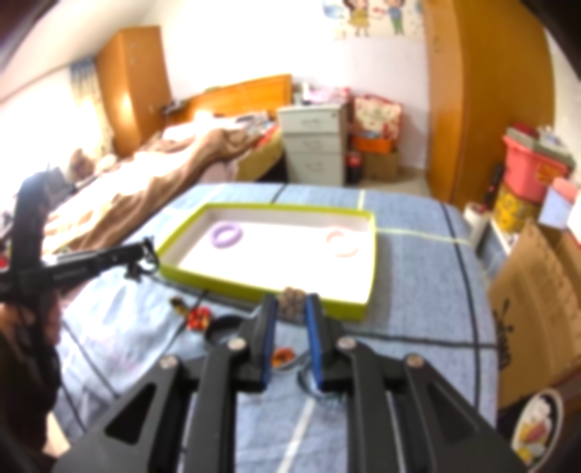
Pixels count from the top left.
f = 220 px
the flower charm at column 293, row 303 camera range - 124mm
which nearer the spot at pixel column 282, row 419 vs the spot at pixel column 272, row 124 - The spot at pixel column 282, row 419
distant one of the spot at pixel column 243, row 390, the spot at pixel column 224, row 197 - The spot at pixel column 224, row 197
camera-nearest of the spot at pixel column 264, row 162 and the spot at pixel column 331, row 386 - The spot at pixel column 331, row 386
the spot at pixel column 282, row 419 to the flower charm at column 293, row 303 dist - 109mm
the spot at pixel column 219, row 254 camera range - 305mm
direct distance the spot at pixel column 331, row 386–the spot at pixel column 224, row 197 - 438mm
